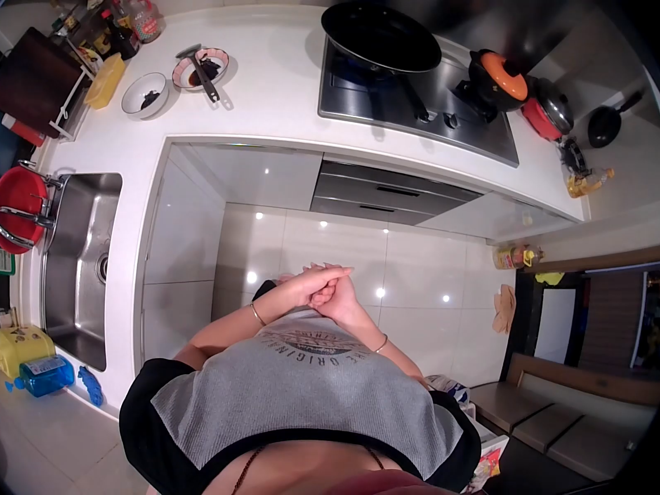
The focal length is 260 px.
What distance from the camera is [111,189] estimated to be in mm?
666

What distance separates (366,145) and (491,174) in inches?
17.24

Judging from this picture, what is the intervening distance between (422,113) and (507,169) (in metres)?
0.503

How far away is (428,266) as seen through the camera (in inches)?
59.73

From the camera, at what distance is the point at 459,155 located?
641mm

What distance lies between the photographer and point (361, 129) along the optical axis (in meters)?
0.613

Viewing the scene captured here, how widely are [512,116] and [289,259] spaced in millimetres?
1305

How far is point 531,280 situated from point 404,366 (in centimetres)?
216.6

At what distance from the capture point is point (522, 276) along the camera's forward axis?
1704mm

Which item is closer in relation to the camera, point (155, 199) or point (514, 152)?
point (155, 199)

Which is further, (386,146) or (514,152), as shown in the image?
(514,152)

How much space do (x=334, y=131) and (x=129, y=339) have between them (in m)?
0.764

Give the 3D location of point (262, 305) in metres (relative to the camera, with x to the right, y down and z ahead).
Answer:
(-0.113, 0.100, 0.414)

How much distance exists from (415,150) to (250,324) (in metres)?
0.586

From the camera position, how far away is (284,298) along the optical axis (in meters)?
0.425

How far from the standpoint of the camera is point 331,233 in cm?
144.8

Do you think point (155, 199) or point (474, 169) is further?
point (474, 169)

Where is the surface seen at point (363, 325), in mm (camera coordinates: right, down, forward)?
(60, 135, 426)

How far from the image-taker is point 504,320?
1.629 m

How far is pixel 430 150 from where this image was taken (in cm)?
63.4

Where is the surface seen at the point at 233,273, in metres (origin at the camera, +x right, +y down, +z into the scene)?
(-0.522, 0.142, 1.302)
